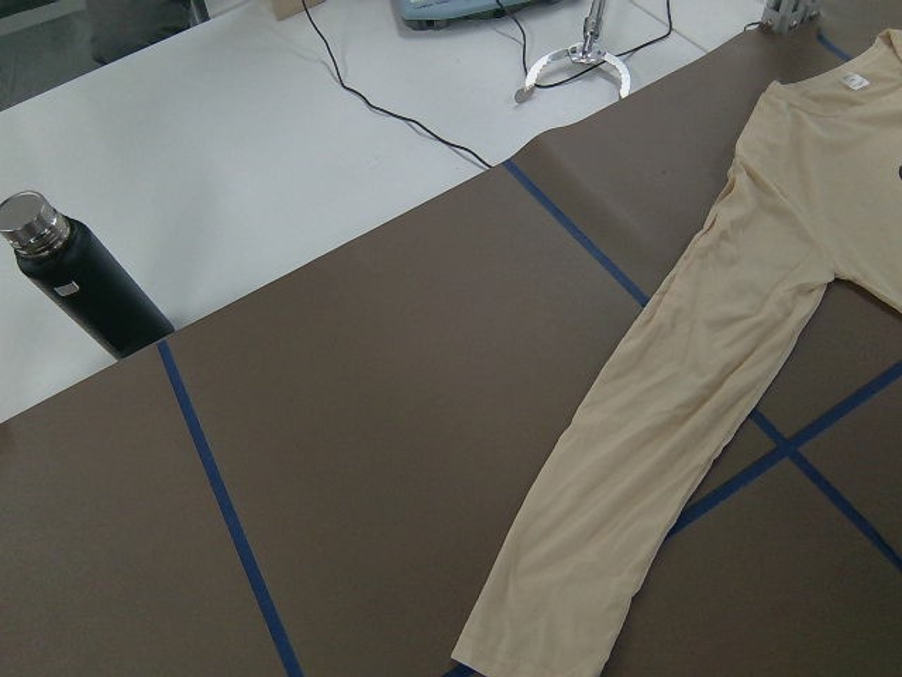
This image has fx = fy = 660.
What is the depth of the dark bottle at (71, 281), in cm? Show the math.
True span ≈ 6.8 cm
Opposite edges: (53, 300), (105, 248)
Apparent span = √((105 - 53)² + (300 - 248)²) = 74 px
Depth = focal length × true span / apparent span = 660 × 6.8 / 74 = 60.6 cm
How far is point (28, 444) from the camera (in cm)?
59.3
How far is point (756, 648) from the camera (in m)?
0.443
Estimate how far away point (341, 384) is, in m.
0.589
